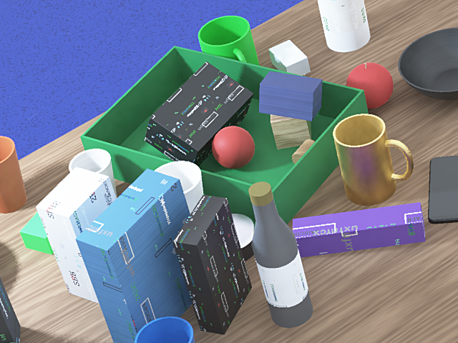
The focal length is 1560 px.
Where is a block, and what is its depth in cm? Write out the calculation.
Location: (290, 96)
Edges: (260, 91), (321, 100)
Size in the image = sqrt((321 - 260)**2 + (100 - 91)**2) = 62 px
Actual size ~ 9.7 cm
Depth = focal length * actual size / size in the image = 1560 * 9.7 / 62 = 244.1 cm
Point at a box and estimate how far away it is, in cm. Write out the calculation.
Location: (359, 229)
Edges: (356, 211), (361, 249)
Size in the image = sqrt((361 - 356)**2 + (249 - 211)**2) = 38 px
Actual size ~ 5.6 cm
Depth = focal length * actual size / size in the image = 1560 * 5.6 / 38 = 229.9 cm
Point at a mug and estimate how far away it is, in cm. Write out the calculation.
Location: (368, 159)
Edges: (365, 114), (384, 201)
Size in the image = sqrt((384 - 365)**2 + (201 - 114)**2) = 89 px
Actual size ~ 13.3 cm
Depth = focal length * actual size / size in the image = 1560 * 13.3 / 89 = 233.1 cm
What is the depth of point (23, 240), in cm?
241.7
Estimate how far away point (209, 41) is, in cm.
266.5
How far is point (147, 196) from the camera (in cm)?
213.3
